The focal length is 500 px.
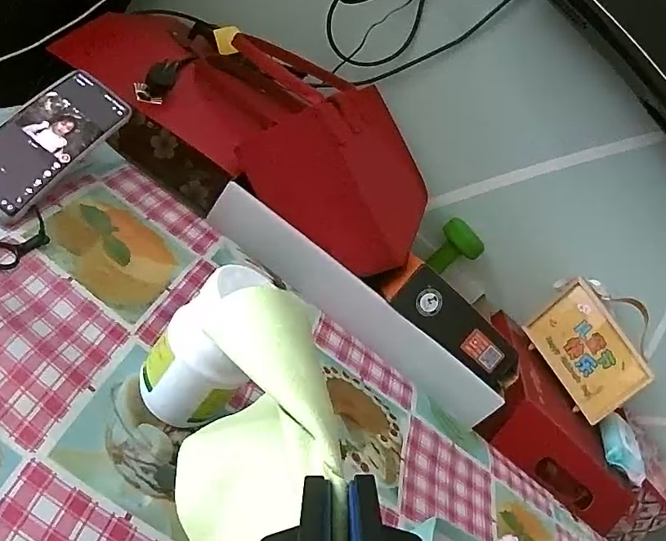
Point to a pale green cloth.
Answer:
[252,454]

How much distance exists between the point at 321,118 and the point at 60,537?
1.464 ft

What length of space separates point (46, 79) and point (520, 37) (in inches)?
26.41

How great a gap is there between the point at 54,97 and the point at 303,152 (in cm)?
25.4

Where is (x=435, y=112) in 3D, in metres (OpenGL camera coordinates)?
(0.158, 0.253, -0.755)

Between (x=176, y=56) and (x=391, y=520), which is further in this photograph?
(x=176, y=56)

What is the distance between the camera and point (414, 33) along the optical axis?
2.335 feet

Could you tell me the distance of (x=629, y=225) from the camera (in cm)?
75.3

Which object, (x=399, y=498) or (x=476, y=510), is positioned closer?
(x=399, y=498)

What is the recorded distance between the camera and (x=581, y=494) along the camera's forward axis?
64.3cm

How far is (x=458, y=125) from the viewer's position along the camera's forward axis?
75.6 cm

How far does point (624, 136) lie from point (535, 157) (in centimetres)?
16.2

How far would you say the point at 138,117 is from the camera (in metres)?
0.628

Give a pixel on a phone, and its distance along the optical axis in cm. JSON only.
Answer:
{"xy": [44, 144], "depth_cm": 35.2}

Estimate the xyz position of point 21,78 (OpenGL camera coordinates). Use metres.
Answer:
(-0.369, 0.251, -0.495)

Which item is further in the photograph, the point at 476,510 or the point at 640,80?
the point at 640,80

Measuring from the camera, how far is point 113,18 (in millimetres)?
563

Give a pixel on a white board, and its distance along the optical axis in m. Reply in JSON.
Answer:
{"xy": [350, 315], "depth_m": 0.547}

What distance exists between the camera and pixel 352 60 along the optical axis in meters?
0.735

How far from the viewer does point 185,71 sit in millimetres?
570
